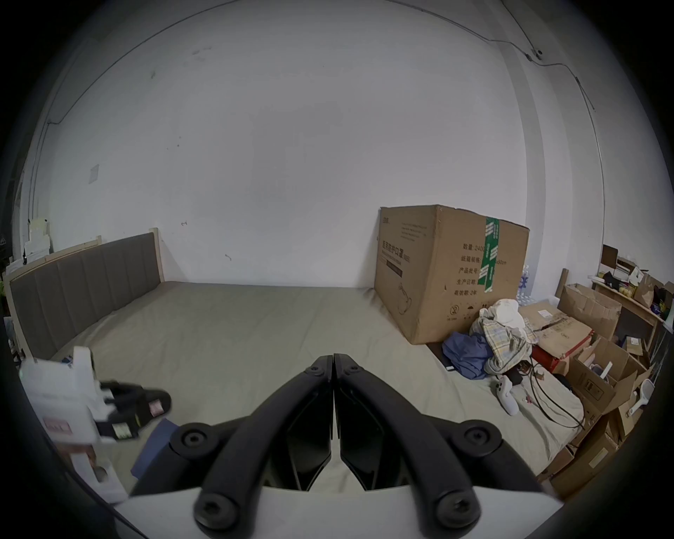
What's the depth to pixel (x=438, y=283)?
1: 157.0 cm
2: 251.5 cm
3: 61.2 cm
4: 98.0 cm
3
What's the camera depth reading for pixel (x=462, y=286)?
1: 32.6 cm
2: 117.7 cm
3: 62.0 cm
3
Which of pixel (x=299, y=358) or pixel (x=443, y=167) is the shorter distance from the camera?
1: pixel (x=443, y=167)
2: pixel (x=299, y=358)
2
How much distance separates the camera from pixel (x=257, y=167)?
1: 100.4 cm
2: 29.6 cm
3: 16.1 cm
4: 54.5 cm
1
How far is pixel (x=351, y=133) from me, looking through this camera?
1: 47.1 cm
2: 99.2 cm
2
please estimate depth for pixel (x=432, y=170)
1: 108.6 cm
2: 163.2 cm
1
